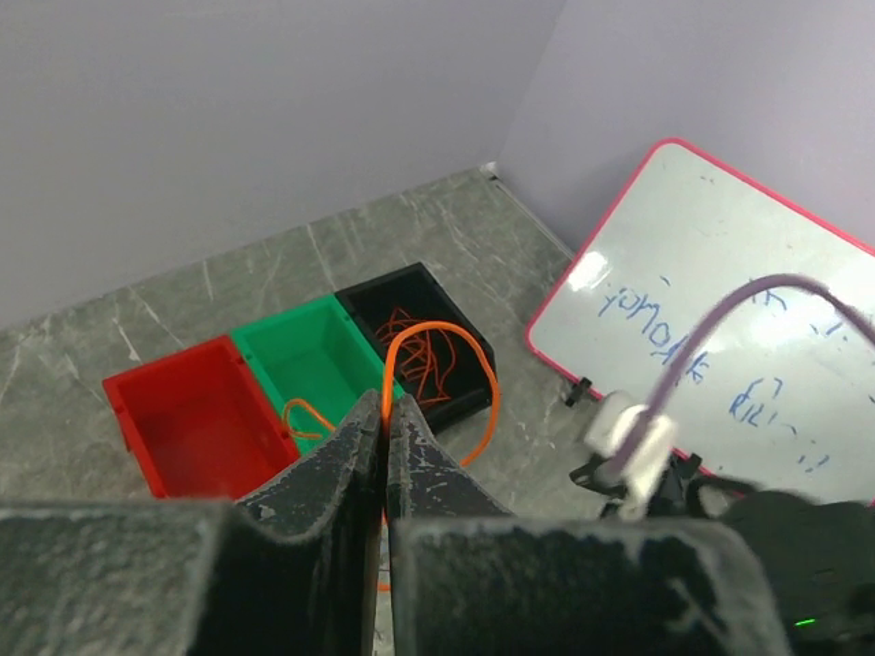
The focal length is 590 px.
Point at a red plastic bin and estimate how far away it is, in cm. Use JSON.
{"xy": [208, 438], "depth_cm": 59.3}
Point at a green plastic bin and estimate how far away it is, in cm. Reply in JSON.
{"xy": [308, 354], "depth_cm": 67.8}
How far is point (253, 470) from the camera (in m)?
0.58
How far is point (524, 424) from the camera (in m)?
0.70
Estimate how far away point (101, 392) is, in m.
0.59
